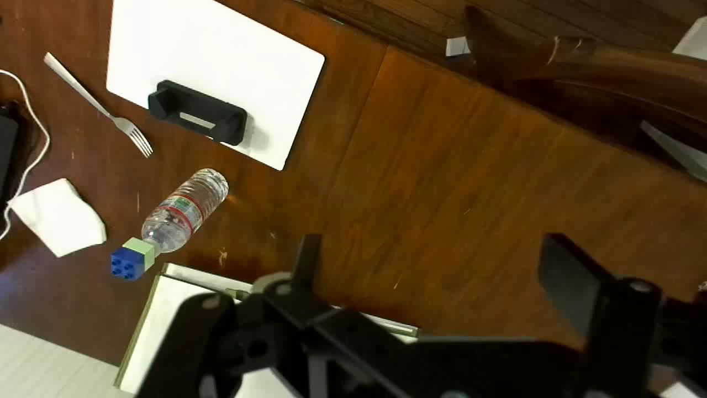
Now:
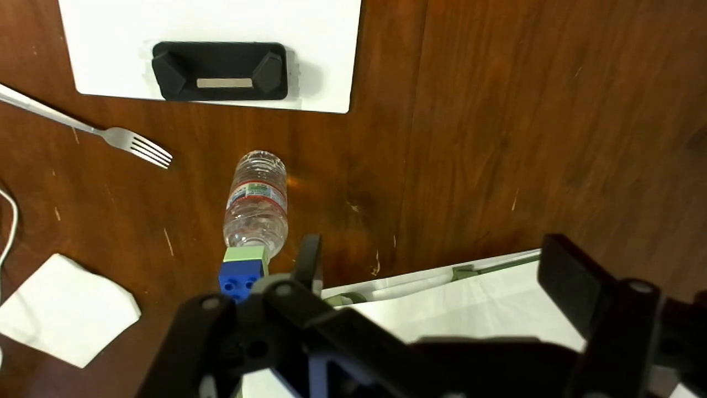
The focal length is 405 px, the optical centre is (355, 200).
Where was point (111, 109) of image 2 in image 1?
[124, 106]
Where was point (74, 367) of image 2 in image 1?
[53, 254]
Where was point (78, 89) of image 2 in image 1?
[107, 87]
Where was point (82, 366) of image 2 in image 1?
[58, 255]
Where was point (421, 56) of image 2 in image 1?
[345, 155]
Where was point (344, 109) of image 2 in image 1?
[279, 168]
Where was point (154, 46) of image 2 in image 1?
[160, 82]
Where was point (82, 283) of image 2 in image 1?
[74, 203]
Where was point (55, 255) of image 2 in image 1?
[63, 179]
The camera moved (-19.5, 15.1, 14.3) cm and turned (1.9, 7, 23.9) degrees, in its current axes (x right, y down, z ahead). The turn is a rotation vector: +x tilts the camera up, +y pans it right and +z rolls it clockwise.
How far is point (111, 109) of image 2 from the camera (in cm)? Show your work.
Same point in image 1: (124, 106)
Lens distortion: small
Corrected for the turn = (124, 106) rotated by (-1.9, -7, -23.9) degrees = (37, 233)
Disparity in y = 233 − 109 = 124 px
Pixels from centre = 233 − 200 = 33 px
Depth = (focal length × move down − pixels from centre × move ahead) ÷ disparity = (405 × 15.1 − 33 × 14.3) ÷ 124 = (6115.5 − 471.9) ÷ 124 = 5643.6 ÷ 124 = 45.5 cm
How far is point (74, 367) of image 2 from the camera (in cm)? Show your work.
Same point in image 1: (53, 254)
Lens distortion: small
Corrected for the turn = (53, 254) rotated by (-1.9, -7, -23.9) degrees = (24, 416)
Disparity in x = 24 − 74 = -50 px
Pixels from centre = 24 − 355 = -331 px
Depth = (focal length × move right − pixels from centre × move ahead) ÷ disparity = (405 × (-19.5) − (-331) × 14.3) ÷ (-50) = (-7897.5 − (-4733.3)) ÷ (-50) = -3164.2 ÷ (-50) = 63.3 cm
